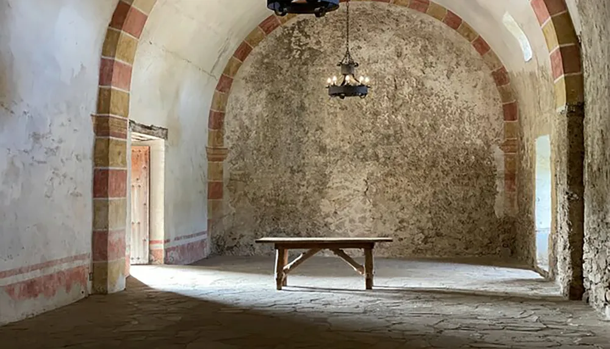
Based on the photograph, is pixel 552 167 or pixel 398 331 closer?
pixel 398 331

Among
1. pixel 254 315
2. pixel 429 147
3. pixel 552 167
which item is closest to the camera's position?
pixel 254 315

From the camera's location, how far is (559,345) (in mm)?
4570

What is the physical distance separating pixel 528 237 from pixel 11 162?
23.2ft

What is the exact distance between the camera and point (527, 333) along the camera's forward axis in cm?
495

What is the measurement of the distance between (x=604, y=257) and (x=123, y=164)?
4.78 meters

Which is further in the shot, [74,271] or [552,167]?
[552,167]

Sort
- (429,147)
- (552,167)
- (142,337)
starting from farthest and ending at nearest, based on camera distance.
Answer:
(429,147) > (552,167) > (142,337)

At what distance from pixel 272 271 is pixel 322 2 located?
4627mm

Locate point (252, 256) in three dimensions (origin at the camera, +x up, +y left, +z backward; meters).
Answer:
(-1.33, 0.85, -10.78)

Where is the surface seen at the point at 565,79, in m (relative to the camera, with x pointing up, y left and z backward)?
(0.93, -2.55, -6.50)

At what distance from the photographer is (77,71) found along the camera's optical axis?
21.0 feet

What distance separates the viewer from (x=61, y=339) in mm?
4734

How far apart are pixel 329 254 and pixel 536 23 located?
195 inches

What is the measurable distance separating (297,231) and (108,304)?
4958 millimetres

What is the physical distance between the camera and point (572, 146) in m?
6.48

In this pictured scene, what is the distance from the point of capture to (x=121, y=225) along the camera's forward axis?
23.0ft

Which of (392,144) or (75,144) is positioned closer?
(75,144)

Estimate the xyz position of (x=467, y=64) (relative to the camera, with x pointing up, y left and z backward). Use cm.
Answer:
(177, -261, -1066)

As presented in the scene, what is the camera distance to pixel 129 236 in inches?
347

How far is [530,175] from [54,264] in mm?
6513

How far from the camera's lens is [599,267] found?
588cm

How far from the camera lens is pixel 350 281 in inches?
309
